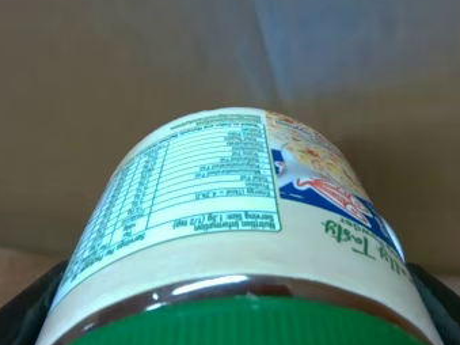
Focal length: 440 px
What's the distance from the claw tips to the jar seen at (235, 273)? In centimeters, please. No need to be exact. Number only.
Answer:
3
